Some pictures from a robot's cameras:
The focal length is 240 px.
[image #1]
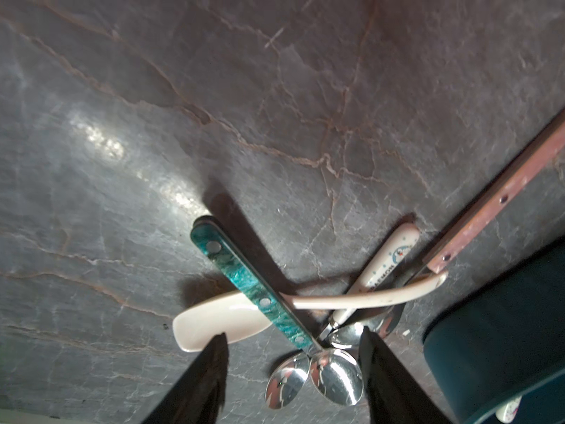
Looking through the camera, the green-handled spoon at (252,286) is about 12 cm away.
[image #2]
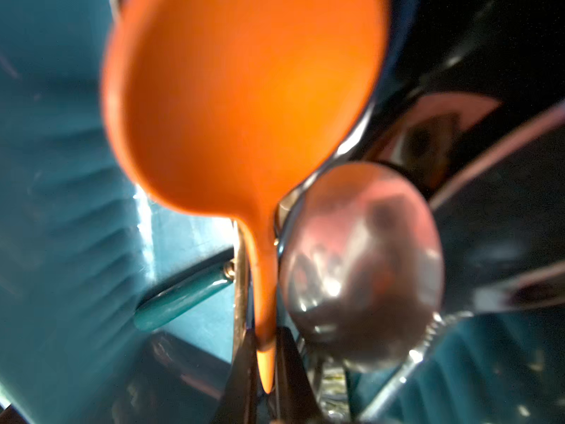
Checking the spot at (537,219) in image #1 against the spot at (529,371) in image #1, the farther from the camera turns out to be the spot at (537,219) in image #1.
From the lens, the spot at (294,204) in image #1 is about 13 cm away.
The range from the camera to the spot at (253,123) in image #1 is 10 cm.
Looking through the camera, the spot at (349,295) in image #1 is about 15 cm away.
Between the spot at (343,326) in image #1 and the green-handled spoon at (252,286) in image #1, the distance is 9 cm.
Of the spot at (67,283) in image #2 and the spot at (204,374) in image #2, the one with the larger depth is the spot at (204,374) in image #2.
